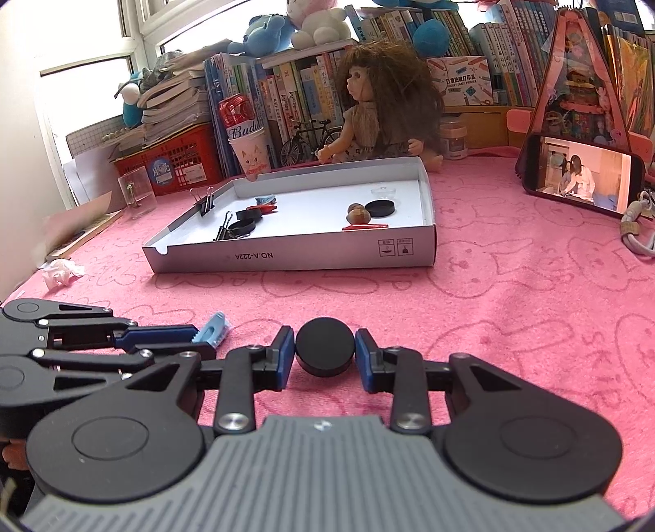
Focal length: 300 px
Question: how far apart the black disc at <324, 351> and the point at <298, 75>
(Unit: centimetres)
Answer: 60.5 cm

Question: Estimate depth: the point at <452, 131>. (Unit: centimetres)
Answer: 44.6 cm

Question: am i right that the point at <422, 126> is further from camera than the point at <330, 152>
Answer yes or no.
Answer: no

